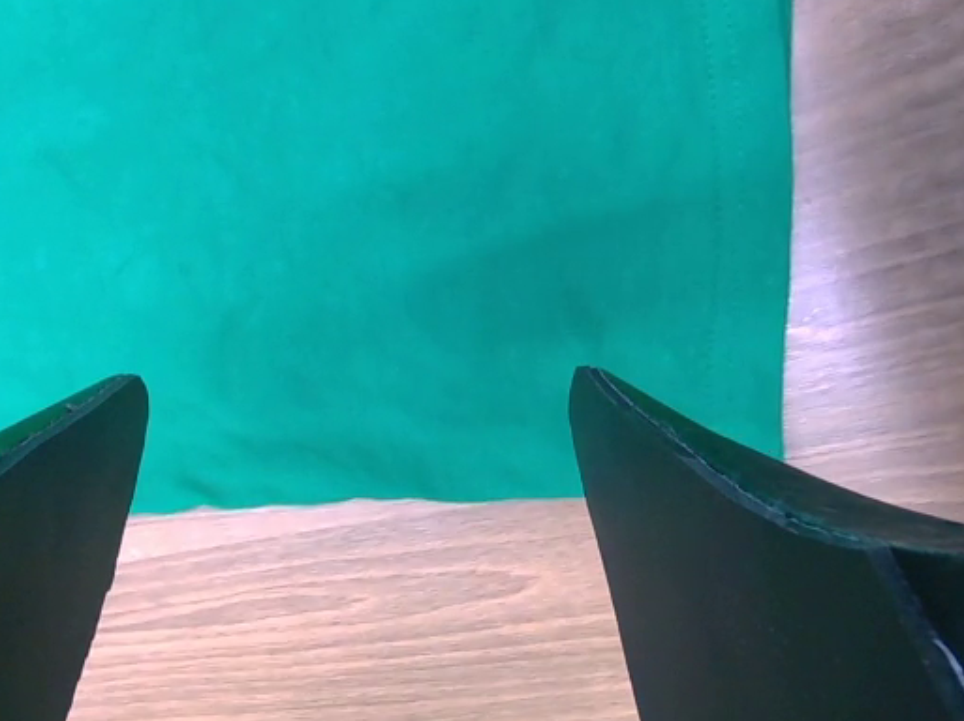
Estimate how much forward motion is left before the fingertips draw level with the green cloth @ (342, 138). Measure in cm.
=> 11.5
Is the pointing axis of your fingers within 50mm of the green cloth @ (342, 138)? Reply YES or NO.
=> YES
